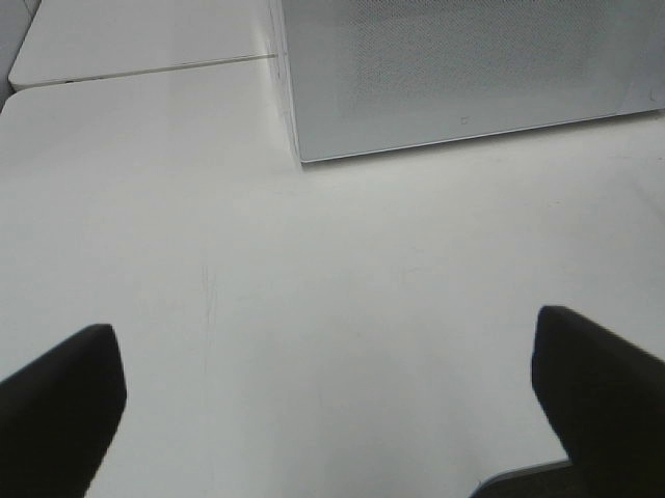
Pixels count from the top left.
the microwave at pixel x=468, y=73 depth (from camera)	480 mm.
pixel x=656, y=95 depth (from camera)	547 mm.
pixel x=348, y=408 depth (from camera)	373 mm.
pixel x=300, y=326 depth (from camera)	419 mm.
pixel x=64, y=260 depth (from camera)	476 mm.
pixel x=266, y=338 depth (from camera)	413 mm.
